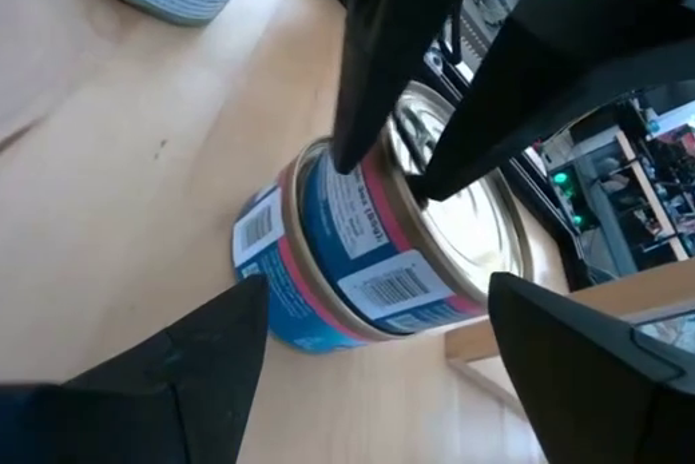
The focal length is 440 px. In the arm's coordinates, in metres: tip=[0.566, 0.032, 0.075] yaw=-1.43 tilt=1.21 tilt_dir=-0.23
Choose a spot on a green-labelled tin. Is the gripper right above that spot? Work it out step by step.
Green-labelled tin: at (183, 3)
Spot straight below the gripper: (216, 371)
Gap right in the image: about -0.063 m
Gap up in the image: about 0.144 m
Image right, in the arm's axes = (cos(yaw), sin(yaw)) = (cos(-1.43), sin(-1.43)) = (0.140, -0.990)
Image up, in the arm's axes = (-sin(yaw), cos(yaw)) = (0.990, 0.140)
Move = gap right * image right + gap up * image up = -0.063 * (0.140, -0.990) + 0.144 * (0.990, 0.140) = (0.134, 0.083) m
Target = tip + move = (0.566, 0.032) + (0.134, 0.083) = (0.700, 0.115) m
Length of the move = sqrt(0.134^2 + 0.083^2) = 0.158 m
Lined up (within 0.02 m)? 0.158 >= 0.02, so no
